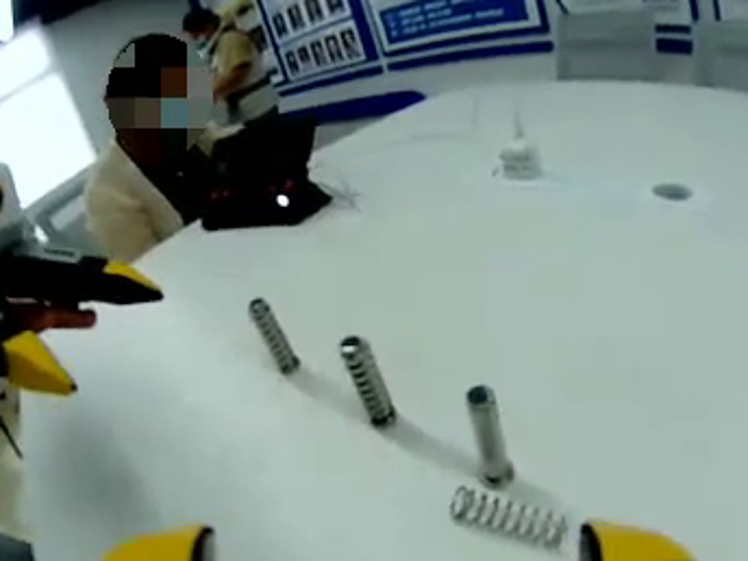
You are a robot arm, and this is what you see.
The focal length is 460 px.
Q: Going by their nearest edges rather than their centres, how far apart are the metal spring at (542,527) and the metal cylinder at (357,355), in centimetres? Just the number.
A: 6.3
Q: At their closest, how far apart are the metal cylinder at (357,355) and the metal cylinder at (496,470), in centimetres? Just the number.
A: 6.6
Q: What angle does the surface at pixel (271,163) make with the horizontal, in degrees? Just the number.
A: 58
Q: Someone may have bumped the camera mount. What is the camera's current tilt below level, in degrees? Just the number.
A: 29
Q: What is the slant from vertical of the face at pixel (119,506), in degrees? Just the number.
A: 90
